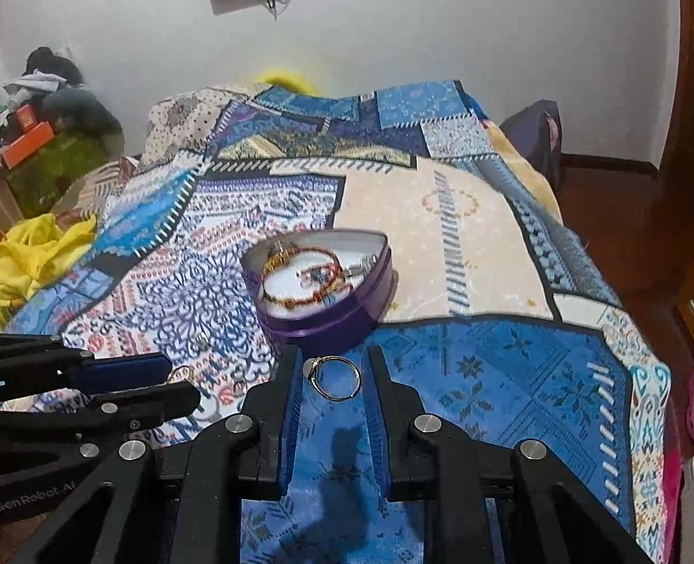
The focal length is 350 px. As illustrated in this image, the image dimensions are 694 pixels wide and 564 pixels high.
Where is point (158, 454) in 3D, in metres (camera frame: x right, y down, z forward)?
(-0.044, 0.042, 0.067)

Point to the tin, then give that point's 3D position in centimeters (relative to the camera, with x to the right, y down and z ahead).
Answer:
(323,288), at (-1.5, 0.4, 21.3)

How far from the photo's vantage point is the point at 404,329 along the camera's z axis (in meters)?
0.201

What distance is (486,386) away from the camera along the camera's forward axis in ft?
0.515

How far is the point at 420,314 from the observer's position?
0.209 m

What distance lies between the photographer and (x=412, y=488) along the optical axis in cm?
6.8

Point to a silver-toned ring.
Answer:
(334, 376)

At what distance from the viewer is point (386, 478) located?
70 millimetres

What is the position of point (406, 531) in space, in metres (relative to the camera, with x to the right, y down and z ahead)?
(0.026, 0.103, 0.116)

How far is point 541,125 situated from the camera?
1.136 metres

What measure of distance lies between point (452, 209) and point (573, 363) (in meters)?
0.177

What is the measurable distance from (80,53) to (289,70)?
1.165 meters

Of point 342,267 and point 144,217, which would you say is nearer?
point 342,267

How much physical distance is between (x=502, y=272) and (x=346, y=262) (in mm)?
110

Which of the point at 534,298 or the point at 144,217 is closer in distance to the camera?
the point at 534,298

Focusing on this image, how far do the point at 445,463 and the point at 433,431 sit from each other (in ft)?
0.038

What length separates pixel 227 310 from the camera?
0.243 metres

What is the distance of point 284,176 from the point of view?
36.1cm

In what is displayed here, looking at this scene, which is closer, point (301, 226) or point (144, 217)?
point (301, 226)
